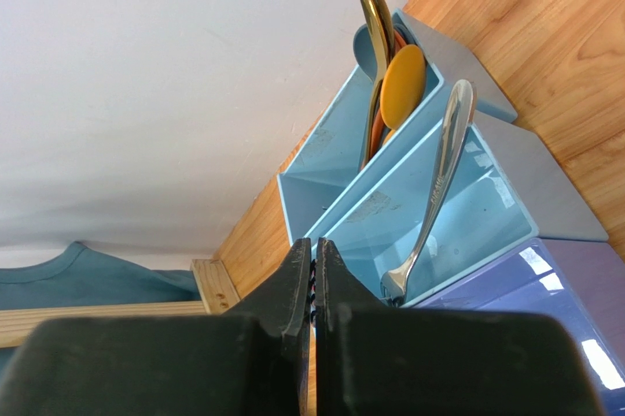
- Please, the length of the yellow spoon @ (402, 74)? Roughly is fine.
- 4 centimetres
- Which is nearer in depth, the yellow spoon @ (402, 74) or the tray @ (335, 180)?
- the yellow spoon
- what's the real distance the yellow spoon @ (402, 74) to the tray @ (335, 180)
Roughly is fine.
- 17 centimetres
